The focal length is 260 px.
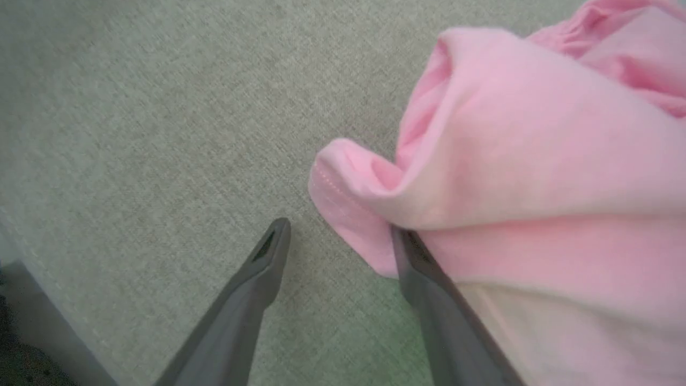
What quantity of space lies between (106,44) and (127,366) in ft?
0.450

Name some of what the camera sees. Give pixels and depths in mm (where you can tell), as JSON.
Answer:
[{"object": "grey cushion", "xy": [134, 107], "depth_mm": 111}, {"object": "garment", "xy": [536, 150]}]

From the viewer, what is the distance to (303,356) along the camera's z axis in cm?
10.2

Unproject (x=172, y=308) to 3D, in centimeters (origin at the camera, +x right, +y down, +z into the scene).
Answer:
(-6.6, 4.6, 10.2)

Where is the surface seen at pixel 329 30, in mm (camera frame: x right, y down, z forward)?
(-6, -77, 126)

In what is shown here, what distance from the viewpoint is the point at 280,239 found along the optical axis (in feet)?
0.308

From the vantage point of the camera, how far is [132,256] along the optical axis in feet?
0.341

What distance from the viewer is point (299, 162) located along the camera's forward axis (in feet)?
0.369

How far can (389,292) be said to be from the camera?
0.352 ft

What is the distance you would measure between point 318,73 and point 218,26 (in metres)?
0.051

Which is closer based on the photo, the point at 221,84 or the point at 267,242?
the point at 267,242

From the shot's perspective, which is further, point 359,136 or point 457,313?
point 359,136

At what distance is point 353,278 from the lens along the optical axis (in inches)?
4.22

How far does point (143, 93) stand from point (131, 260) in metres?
0.071

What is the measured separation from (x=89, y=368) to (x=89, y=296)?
27 millimetres

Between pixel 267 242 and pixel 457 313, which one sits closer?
pixel 457 313

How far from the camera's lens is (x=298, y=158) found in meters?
0.113

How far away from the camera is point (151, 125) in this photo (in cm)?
11.1
